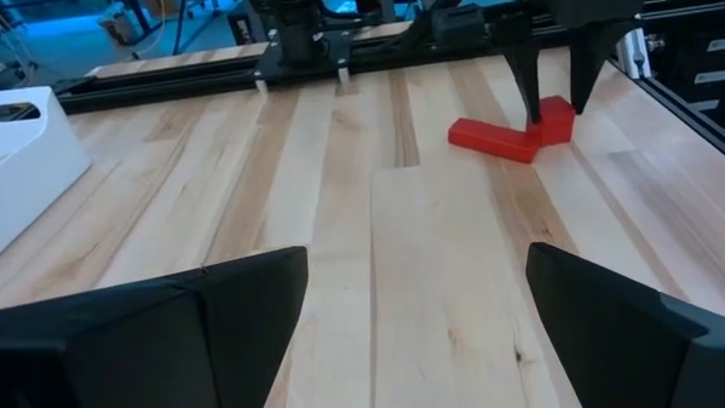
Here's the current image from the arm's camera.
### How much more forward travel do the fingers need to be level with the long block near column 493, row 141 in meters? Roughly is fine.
Approximately 0.23 metres

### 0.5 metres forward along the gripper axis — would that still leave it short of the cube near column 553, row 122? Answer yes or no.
No

